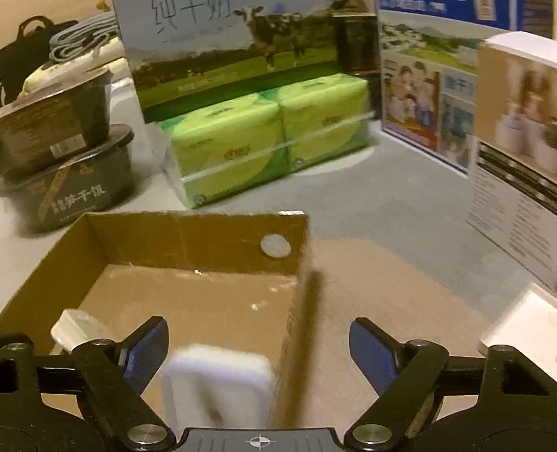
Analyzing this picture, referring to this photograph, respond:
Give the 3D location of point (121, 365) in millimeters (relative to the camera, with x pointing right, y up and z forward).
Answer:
(-40, -36, 88)

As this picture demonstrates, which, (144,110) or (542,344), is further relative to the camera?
(144,110)

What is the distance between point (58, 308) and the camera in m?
0.284

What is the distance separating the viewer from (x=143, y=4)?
34.5cm

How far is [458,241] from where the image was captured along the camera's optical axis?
0.332 metres

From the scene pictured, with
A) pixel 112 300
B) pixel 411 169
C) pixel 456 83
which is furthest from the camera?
pixel 411 169

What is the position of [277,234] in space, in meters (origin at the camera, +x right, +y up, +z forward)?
(-0.001, -0.007, 0.302)

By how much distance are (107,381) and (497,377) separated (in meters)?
0.086

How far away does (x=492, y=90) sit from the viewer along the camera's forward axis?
10.45 inches

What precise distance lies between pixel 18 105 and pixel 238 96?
279mm

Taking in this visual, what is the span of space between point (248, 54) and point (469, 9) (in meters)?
0.261

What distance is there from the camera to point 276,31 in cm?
42.5

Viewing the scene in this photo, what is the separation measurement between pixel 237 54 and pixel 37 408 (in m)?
0.437

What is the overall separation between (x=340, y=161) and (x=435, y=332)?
0.276 metres

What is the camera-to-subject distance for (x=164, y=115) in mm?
422

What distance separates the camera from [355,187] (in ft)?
1.396

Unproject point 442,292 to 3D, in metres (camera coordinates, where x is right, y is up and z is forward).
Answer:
(0.133, -0.053, 0.287)

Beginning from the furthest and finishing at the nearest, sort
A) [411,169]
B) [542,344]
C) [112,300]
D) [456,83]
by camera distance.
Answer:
[411,169], [456,83], [112,300], [542,344]

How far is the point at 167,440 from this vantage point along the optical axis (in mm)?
55

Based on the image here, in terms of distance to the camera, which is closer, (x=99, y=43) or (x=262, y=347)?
(x=262, y=347)

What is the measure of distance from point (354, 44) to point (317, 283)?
373 mm

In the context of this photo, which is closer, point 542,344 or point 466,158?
point 542,344

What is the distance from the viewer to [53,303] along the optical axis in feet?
0.918
